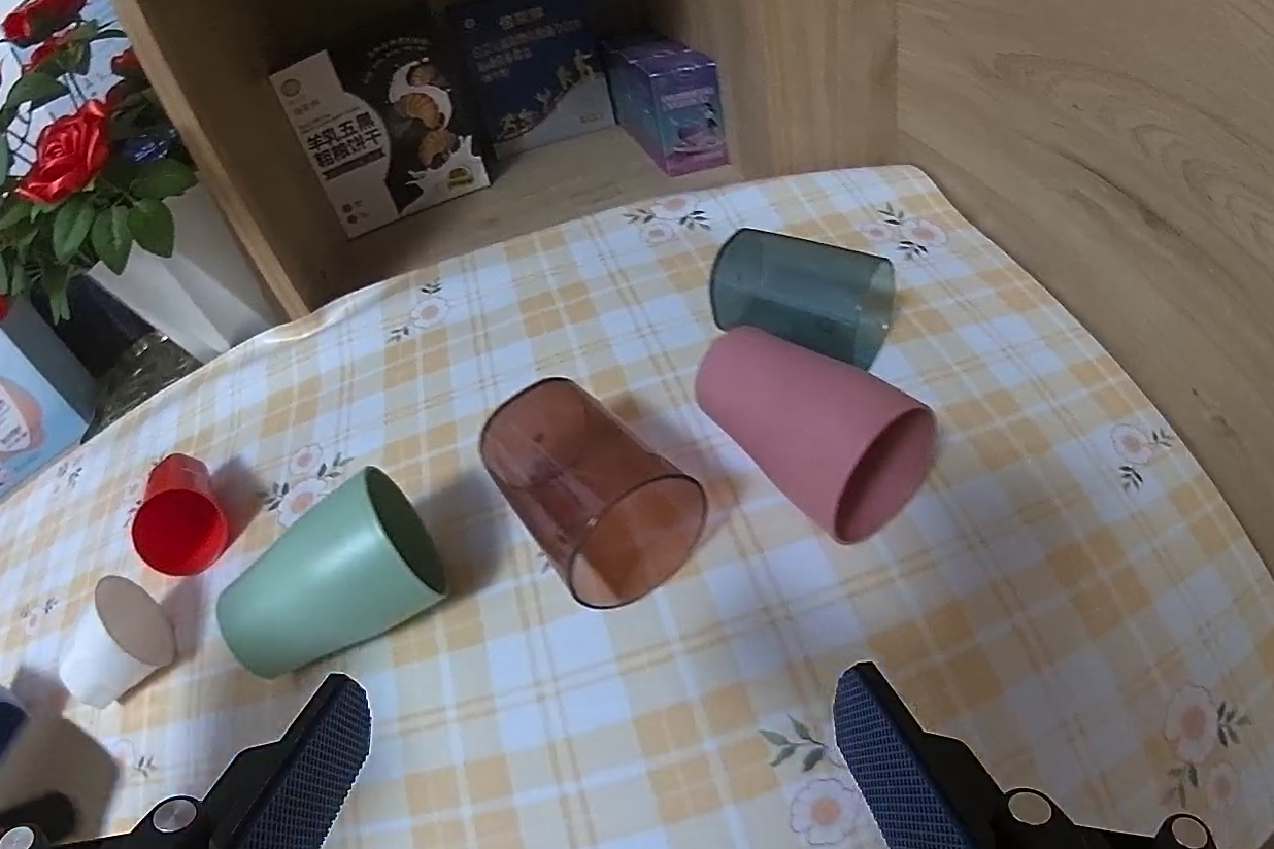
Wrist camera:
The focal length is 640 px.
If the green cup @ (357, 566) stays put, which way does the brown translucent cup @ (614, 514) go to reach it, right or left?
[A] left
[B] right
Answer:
A
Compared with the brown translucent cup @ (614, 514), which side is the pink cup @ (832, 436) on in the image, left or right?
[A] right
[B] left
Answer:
A
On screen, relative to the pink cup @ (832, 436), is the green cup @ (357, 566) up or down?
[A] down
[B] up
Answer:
A
